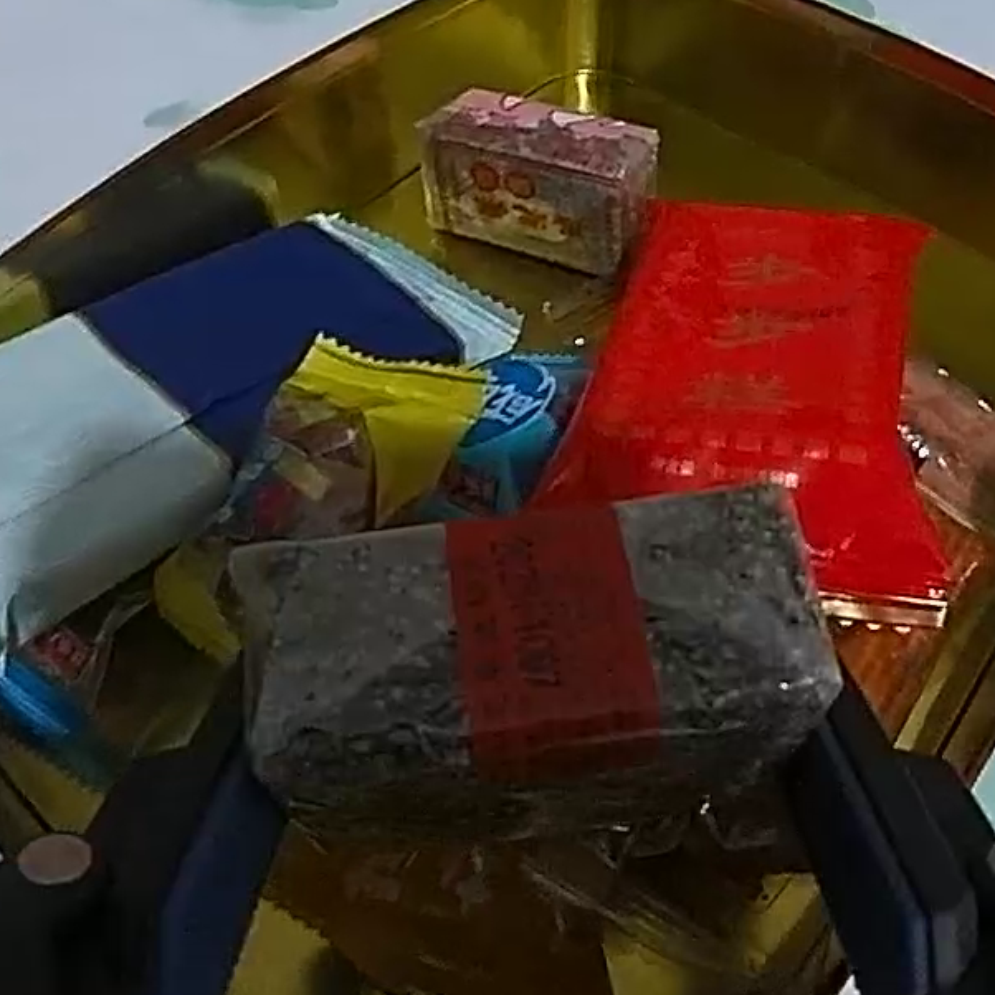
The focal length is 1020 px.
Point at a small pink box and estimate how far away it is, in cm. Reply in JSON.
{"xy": [537, 176], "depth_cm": 22.0}
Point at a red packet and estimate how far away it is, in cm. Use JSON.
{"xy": [759, 371], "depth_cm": 15.7}
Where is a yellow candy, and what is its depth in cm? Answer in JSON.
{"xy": [374, 407], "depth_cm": 16.1}
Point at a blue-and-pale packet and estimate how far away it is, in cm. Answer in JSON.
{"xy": [90, 438], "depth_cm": 15.8}
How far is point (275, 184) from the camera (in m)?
0.217
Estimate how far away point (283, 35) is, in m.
0.309
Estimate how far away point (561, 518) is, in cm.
10.5
